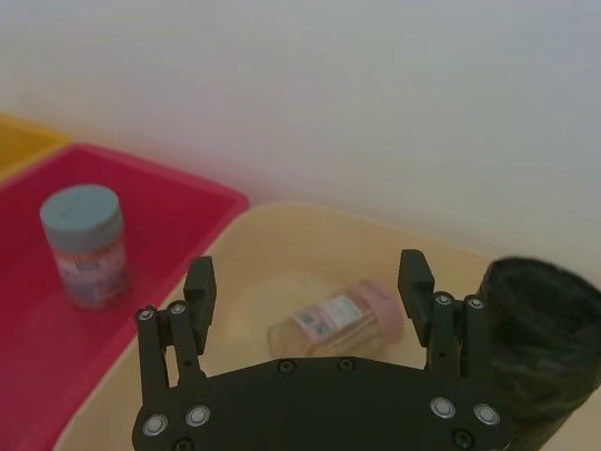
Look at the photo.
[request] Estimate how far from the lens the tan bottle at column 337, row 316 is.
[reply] 24.4 cm
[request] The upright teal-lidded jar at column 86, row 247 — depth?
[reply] 28.2 cm
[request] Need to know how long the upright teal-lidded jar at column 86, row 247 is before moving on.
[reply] 8.6 cm
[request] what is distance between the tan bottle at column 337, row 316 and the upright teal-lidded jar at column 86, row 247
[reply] 16.7 cm
